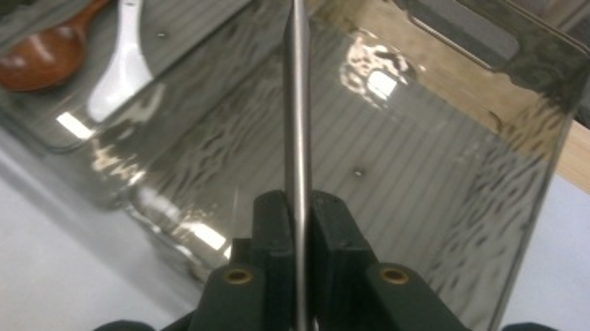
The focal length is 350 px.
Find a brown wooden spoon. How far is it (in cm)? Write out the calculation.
Position in the image: (43, 60)
Opposite edges: (46, 30), (71, 74)
Apparent size = √((71 − 46)² + (74 − 30)²) = 51 px
Actual size ≈ 3.2 cm
Distance = focal length × actual size ÷ apparent size = 350 × 3.2 ÷ 51 = 22.0 cm
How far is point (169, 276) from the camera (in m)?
0.20
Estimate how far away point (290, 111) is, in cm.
9.2
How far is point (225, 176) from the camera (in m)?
0.23
